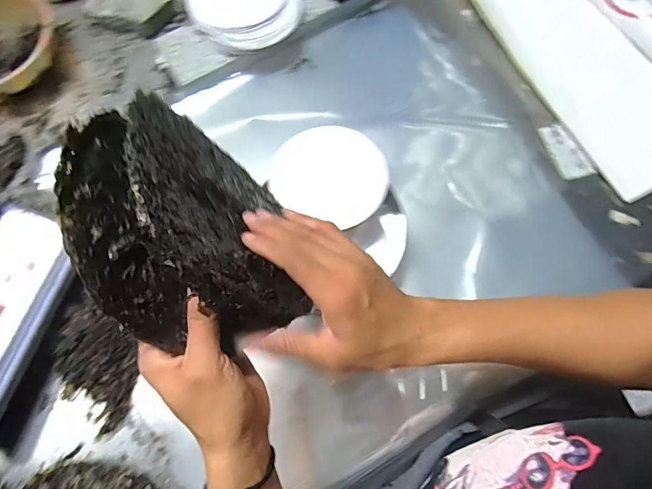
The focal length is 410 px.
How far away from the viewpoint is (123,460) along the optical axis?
1.509 feet

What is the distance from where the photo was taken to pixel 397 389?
0.584m

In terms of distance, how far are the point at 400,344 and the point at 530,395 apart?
0.274 metres

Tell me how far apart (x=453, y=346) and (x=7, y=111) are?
72.4cm

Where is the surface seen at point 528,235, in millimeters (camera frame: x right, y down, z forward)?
(241, -10, 487)

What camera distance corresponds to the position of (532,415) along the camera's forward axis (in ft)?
1.575

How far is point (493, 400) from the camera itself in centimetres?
49.0

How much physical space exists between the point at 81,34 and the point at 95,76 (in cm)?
8.1

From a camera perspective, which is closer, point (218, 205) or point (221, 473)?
point (221, 473)

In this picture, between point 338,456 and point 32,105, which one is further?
point 32,105

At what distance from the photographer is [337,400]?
0.597m

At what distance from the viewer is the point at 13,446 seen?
0.479 metres

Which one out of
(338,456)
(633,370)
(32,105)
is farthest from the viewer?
(32,105)

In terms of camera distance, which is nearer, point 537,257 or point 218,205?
point 218,205

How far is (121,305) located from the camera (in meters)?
0.251

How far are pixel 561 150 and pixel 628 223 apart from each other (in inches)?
4.95

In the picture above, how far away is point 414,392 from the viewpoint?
0.575 metres

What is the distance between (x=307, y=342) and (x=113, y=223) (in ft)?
0.489

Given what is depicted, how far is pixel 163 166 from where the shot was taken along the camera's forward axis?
0.277 metres

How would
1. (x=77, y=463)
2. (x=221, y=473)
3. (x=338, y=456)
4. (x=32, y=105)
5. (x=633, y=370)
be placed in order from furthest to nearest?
(x=32, y=105)
(x=338, y=456)
(x=77, y=463)
(x=633, y=370)
(x=221, y=473)

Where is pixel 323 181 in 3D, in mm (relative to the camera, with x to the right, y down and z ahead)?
(-4, -78, 503)

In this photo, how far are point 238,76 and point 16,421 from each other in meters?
0.545

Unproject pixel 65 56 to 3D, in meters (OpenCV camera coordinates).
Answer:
(-0.418, -0.302, 0.659)
